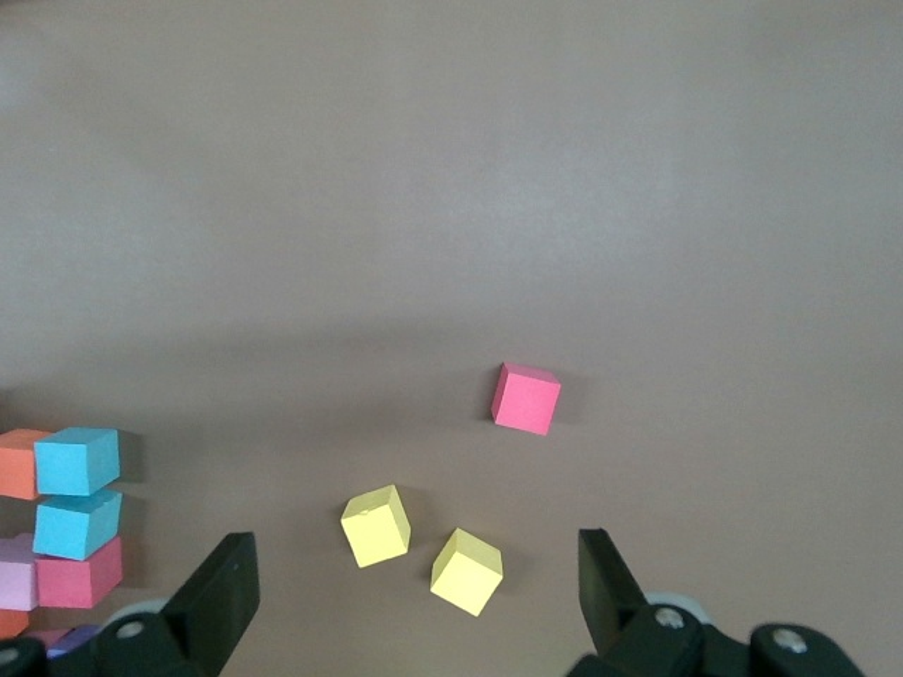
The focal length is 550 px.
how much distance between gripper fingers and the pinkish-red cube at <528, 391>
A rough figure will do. about 436 mm
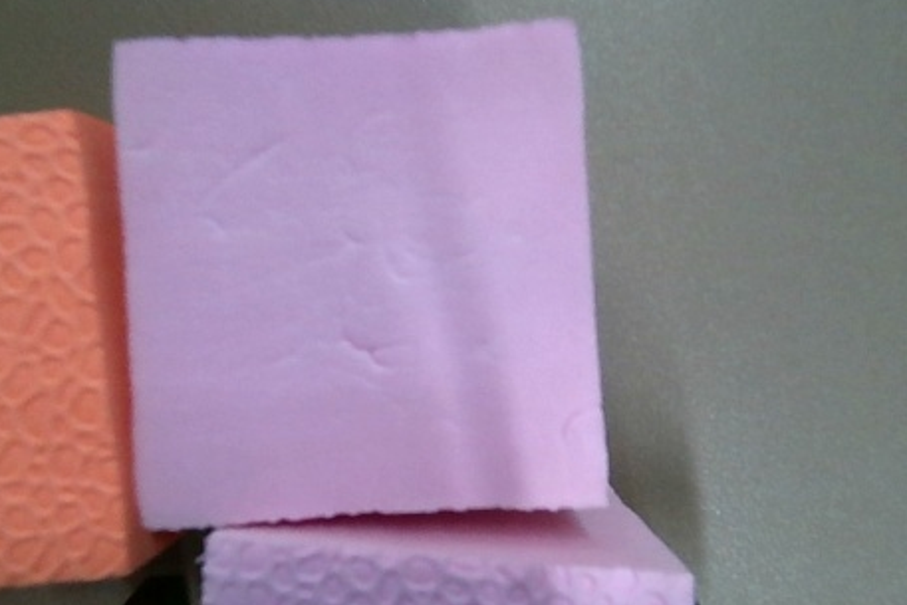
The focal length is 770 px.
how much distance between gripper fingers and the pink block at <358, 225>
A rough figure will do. about 96 mm
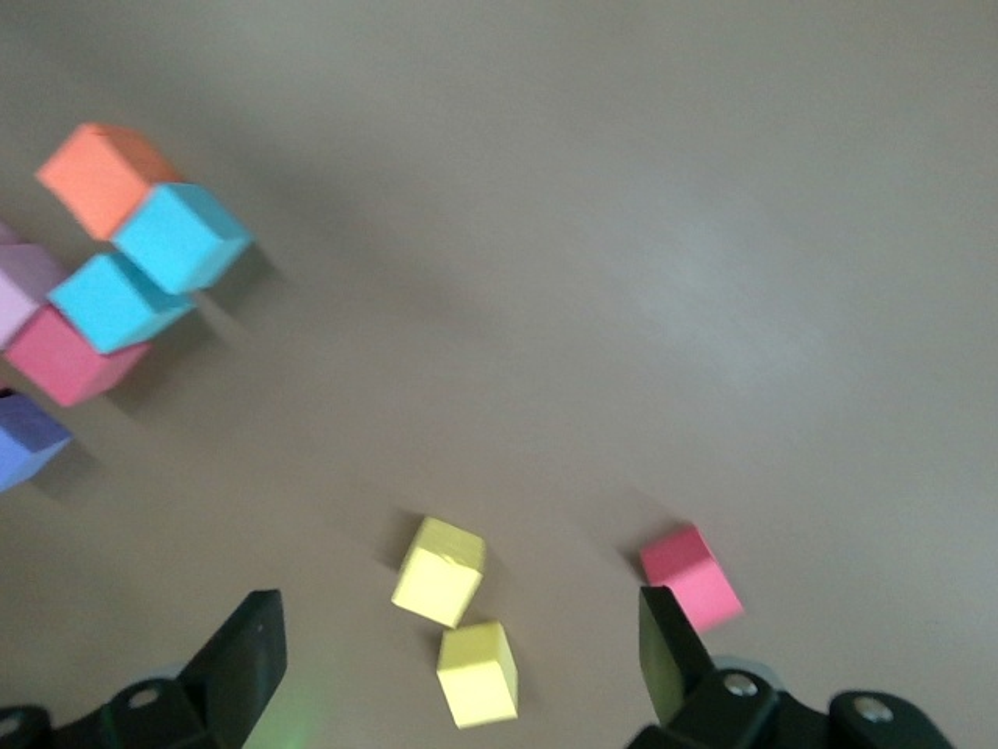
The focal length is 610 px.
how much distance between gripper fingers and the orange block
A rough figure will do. about 447 mm
